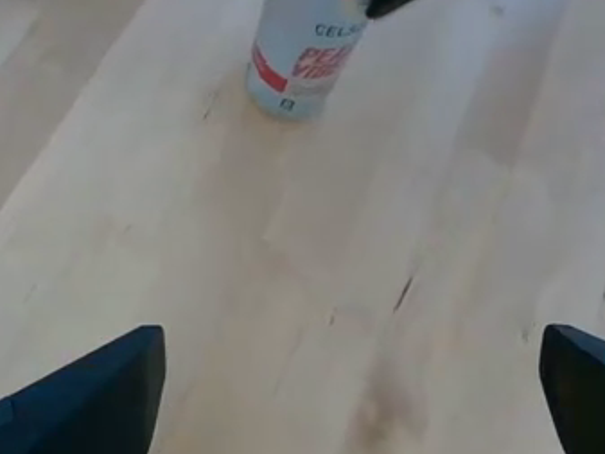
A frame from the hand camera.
- closer one? the can at pixel (x=306, y=45) / the spot at pixel (x=178, y=112)
- The can at pixel (x=306, y=45).
- The spot at pixel (x=264, y=101): more than 90 cm from the lens or not? Reply YES or NO.
- NO.
- What's the as-the-crow-flies distance from the can at pixel (x=306, y=45) to the spot at pixel (x=99, y=38)?
- Around 15.1 cm.
- Tell me the distance from the viewpoint to the spot at pixel (x=338, y=435).
- Around 33.8 cm.
- What's nearer the camera in this picture, the spot at pixel (x=388, y=191) or the spot at pixel (x=24, y=316)?
- The spot at pixel (x=24, y=316).
- Is the spot at pixel (x=99, y=38) more distant from the camera than 29 cm? Reply YES or NO.
- YES.
- please estimate depth for the spot at pixel (x=578, y=431)
- Around 9.2 cm.
